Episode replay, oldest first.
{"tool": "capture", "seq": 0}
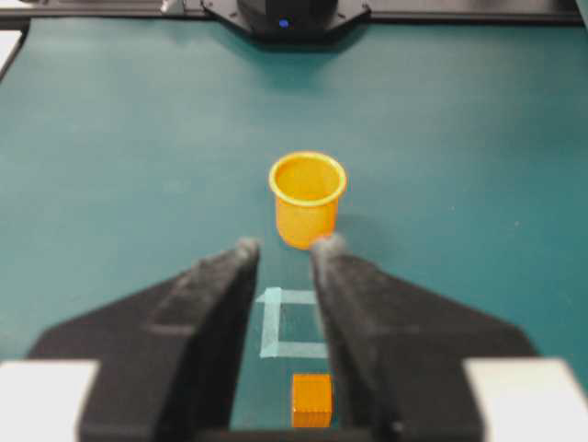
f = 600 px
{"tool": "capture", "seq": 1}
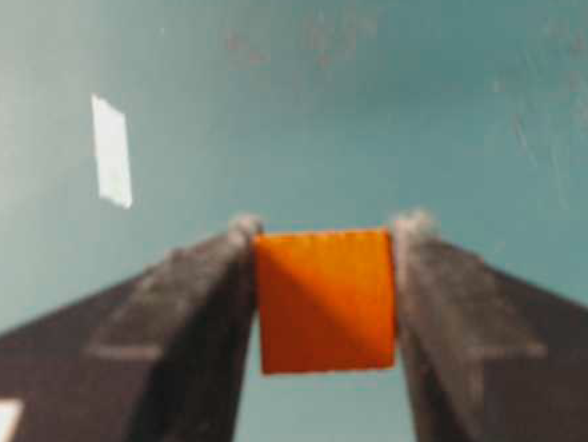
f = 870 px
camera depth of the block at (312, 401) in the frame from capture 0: 0.37 metres
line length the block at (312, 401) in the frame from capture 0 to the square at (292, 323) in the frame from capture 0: 0.08 metres
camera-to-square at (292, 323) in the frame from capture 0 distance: 0.44 metres
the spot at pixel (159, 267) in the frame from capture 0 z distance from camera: 0.47 metres
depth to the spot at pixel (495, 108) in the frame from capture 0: 0.62 metres
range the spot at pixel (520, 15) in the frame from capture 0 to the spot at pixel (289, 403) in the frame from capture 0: 0.58 metres
